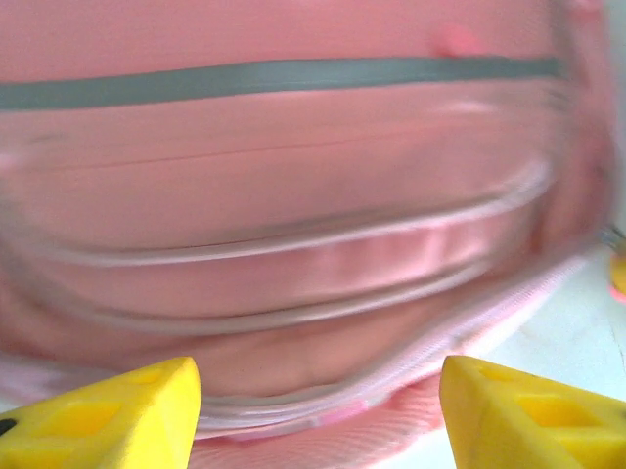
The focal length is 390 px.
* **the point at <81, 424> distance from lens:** 0.071 m
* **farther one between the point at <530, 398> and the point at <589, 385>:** the point at <589, 385>
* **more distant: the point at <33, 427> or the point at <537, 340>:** the point at <537, 340>
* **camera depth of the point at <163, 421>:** 0.074 m
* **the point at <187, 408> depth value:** 0.087 m
